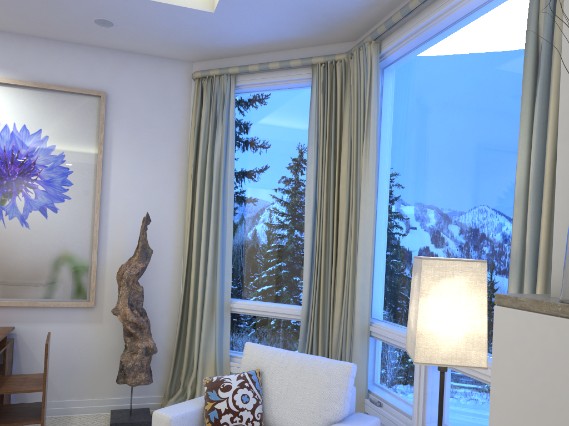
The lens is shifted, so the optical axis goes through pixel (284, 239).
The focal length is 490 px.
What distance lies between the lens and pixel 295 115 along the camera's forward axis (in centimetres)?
327

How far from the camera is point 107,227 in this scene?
11.1ft

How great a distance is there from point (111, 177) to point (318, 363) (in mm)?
2018

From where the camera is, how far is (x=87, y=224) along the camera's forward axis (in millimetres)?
3322

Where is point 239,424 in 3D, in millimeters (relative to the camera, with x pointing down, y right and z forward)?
(836, -205, 2224)

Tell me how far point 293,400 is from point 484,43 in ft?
5.74

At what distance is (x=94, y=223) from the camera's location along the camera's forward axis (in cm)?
332

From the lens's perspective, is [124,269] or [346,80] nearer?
[346,80]

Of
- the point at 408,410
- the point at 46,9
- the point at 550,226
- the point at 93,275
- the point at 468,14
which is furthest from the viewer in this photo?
the point at 93,275

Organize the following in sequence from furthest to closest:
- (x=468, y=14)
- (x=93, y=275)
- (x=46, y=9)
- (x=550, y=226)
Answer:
(x=93, y=275) > (x=46, y=9) > (x=468, y=14) > (x=550, y=226)

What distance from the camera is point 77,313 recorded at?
10.9 feet

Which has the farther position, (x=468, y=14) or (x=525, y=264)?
(x=468, y=14)

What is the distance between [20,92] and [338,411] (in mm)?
2790

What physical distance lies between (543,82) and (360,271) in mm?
1391

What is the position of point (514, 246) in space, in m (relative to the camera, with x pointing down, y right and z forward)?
(0.02, 0.76, 1.62)

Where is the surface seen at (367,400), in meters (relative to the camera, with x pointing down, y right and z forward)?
(0.87, 0.44, 2.65)

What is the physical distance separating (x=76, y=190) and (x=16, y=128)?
0.53 m

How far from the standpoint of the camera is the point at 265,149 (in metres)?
3.37

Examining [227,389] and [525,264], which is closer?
[525,264]

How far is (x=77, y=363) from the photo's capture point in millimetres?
3319

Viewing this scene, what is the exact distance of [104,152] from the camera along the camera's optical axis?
3.36m

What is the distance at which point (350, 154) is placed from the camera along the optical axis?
2.91 m

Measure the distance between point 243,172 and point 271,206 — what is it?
0.33 metres
